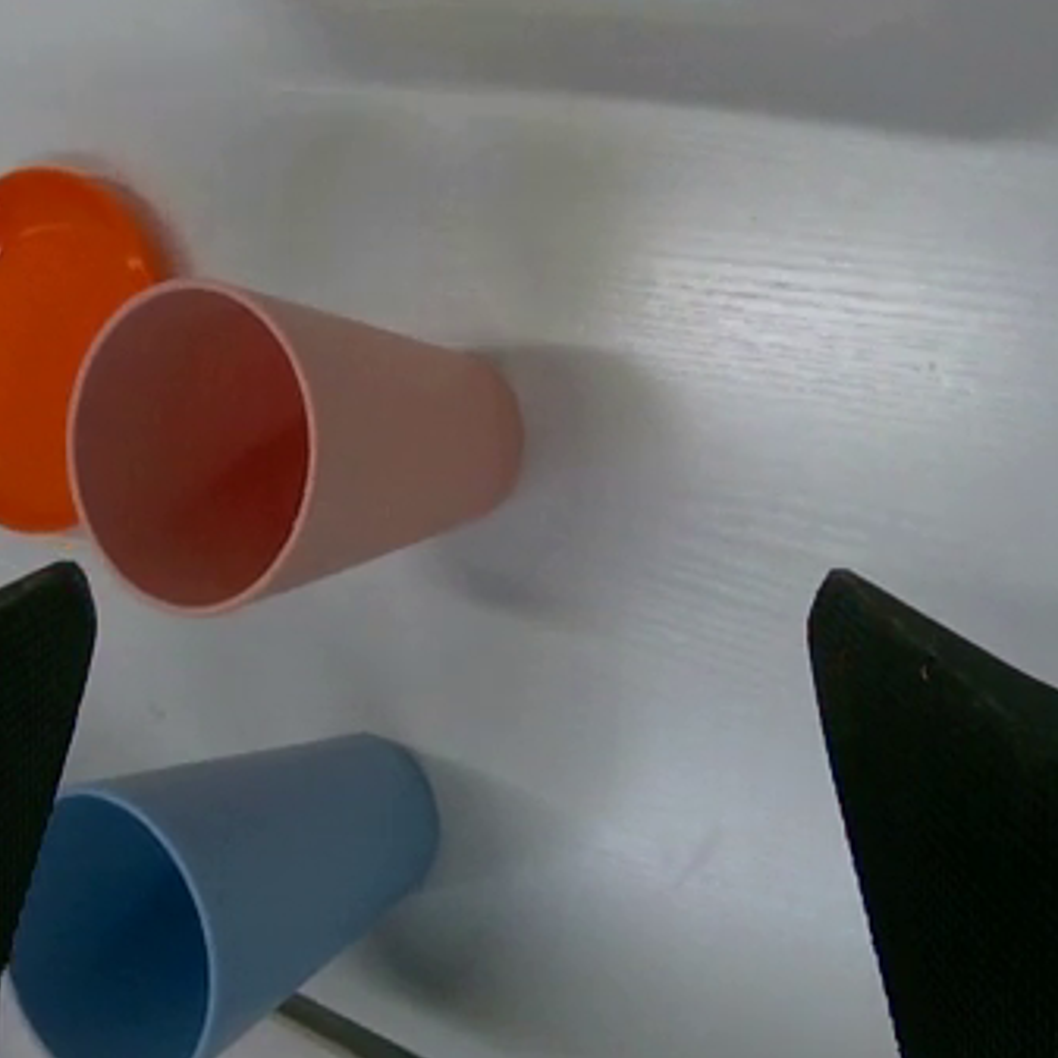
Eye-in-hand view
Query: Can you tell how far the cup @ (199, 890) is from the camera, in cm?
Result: 31.7 cm
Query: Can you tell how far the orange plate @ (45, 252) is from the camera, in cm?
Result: 51.5 cm
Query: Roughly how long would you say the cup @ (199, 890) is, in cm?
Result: 13.4 cm
